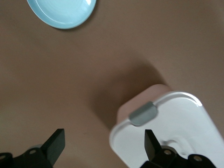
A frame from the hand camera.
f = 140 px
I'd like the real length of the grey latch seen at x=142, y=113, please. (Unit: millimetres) 69 millimetres.
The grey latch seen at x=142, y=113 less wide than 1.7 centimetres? No.
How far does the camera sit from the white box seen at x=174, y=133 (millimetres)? 321 millimetres.
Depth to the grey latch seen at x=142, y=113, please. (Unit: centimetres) 29.9 centimetres.
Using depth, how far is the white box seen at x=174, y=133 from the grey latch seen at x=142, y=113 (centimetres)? 9.9 centimetres.
